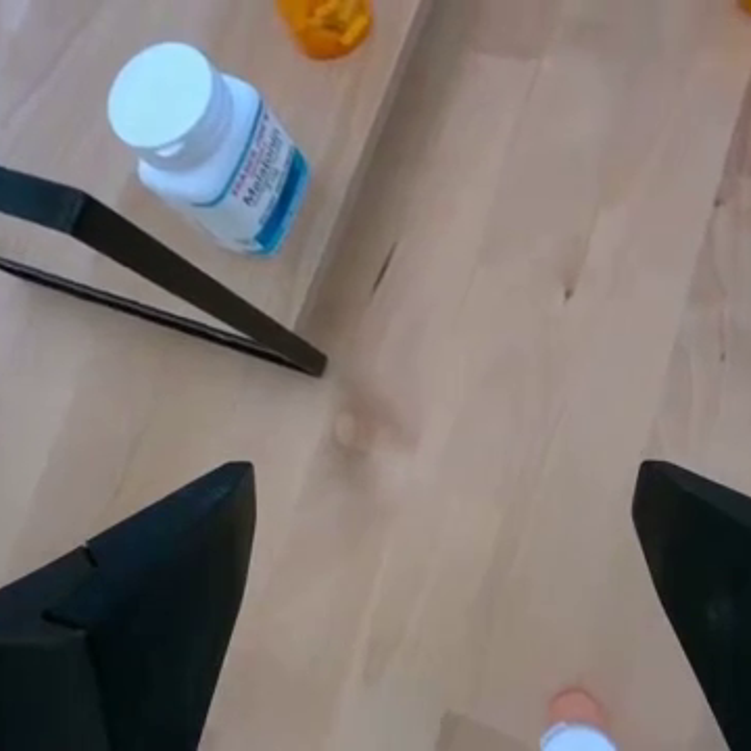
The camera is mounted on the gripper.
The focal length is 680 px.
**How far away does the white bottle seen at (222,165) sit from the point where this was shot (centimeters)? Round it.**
around 24 cm

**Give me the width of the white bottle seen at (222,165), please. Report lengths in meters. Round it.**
around 0.05 m

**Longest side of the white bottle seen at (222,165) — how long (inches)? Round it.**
around 3 in

